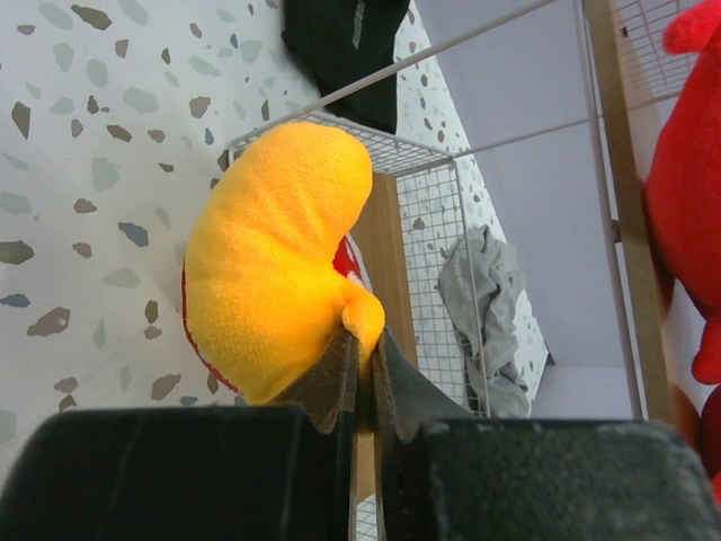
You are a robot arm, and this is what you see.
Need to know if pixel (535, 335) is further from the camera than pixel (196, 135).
Yes
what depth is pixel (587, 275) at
69 cm
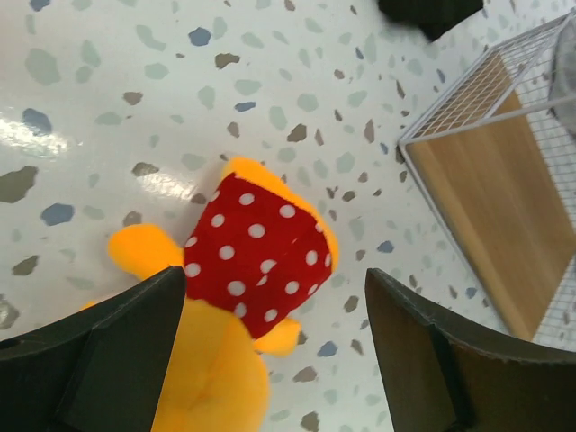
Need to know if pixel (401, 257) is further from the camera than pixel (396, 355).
Yes
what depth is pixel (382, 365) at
12 cm
